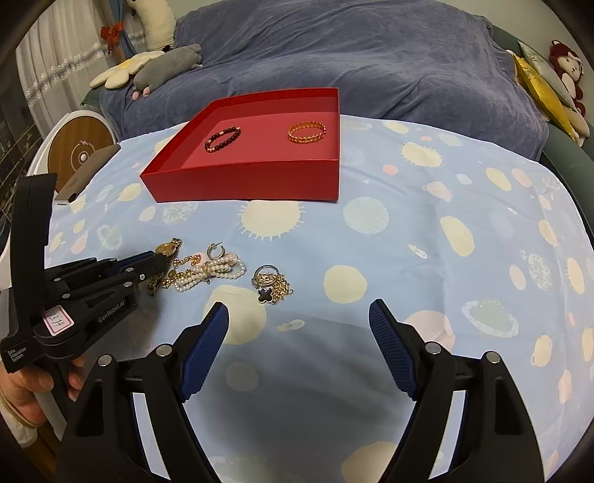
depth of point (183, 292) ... 0.18 m.
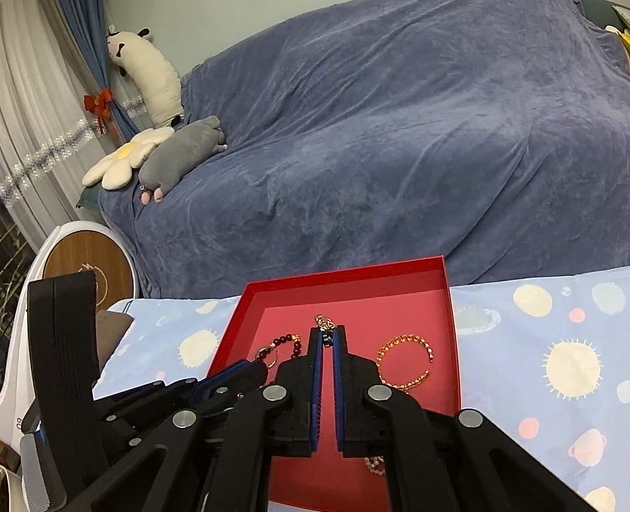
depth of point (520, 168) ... 0.54 m.
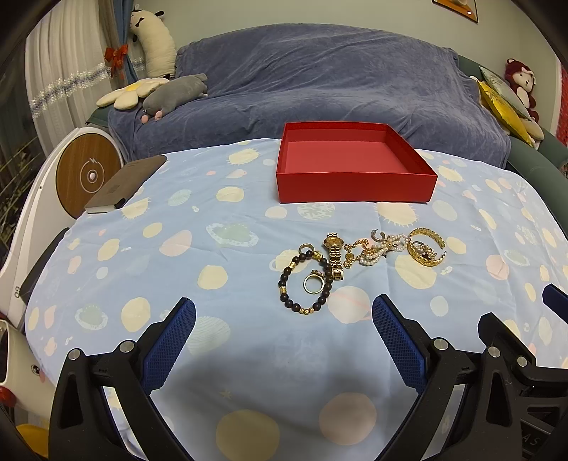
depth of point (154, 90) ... 0.86 m.
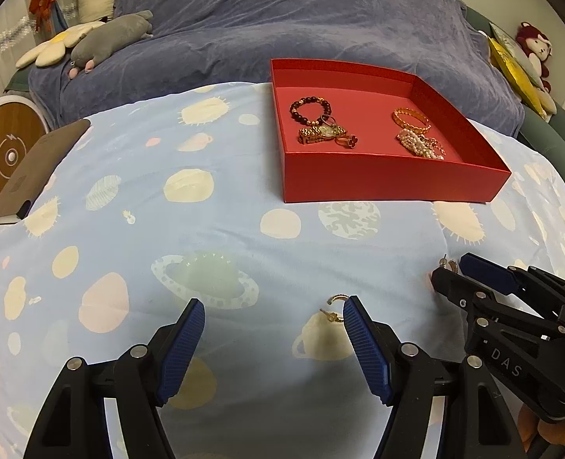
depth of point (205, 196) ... 0.19 m.
